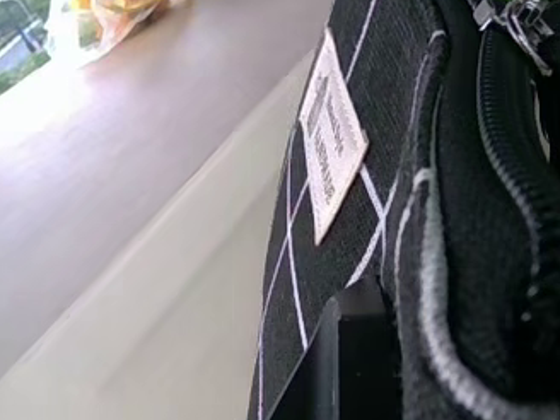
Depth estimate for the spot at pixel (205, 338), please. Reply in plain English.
About 20.6 centimetres from the camera.
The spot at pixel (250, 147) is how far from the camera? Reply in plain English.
31.1 centimetres.
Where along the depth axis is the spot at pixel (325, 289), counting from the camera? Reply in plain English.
12.3 centimetres or so.
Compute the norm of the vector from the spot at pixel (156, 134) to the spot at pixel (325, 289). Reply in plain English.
About 27.7 centimetres.
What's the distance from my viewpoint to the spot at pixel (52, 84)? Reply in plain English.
The camera is 60.3 centimetres from the spot at pixel (52, 84).
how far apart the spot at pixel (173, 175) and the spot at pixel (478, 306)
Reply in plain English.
I'd say 27.3 centimetres.
